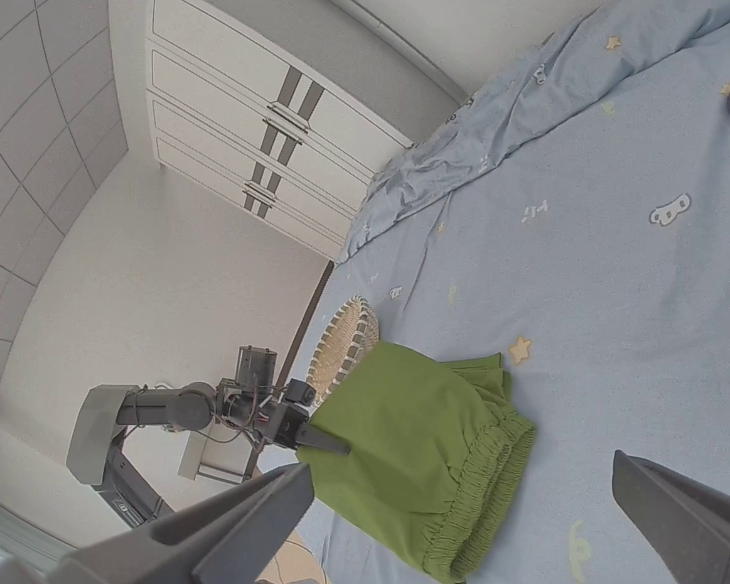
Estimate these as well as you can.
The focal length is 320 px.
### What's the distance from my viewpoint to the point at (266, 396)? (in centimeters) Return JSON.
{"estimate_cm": 45.7}

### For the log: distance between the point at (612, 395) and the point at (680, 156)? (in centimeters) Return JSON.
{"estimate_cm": 29.5}

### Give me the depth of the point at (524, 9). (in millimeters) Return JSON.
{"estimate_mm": 1046}

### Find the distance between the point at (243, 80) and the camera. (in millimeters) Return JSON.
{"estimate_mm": 1453}

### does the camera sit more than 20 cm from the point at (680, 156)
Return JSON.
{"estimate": true}

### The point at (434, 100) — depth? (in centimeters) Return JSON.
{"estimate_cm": 154.0}

